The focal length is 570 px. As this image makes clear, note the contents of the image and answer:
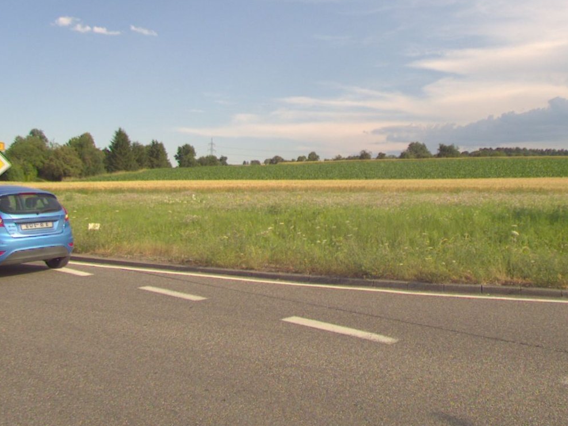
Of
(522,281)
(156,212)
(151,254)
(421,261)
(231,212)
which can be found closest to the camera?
(522,281)

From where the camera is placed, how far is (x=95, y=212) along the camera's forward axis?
9.55 meters

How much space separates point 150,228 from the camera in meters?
16.3

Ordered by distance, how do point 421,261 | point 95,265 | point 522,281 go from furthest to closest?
point 95,265
point 421,261
point 522,281

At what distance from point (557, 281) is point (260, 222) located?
7.87 m

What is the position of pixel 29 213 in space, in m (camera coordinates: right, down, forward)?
(-3.70, -0.01, 8.52)

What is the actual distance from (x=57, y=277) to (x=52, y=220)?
128 cm

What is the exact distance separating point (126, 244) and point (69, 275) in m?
2.67

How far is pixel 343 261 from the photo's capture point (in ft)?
29.4

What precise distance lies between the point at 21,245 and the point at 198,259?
9.50 feet

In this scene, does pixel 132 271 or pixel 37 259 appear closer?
pixel 37 259

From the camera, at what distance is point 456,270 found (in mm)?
8565

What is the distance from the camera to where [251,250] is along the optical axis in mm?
9948

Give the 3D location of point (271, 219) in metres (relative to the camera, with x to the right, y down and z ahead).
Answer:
(-0.29, 0.14, 14.70)

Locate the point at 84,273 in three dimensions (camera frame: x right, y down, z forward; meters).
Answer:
(-3.31, 0.96, 9.77)

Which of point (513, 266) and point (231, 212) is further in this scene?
point (231, 212)

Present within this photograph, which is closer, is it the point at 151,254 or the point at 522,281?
the point at 522,281

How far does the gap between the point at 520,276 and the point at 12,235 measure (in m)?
7.41

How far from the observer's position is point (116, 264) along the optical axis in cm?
1059

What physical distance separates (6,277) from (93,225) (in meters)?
1.44

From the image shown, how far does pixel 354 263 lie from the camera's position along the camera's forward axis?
8.54m

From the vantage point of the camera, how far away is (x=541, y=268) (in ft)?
26.1

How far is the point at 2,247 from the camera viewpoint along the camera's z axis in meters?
8.44
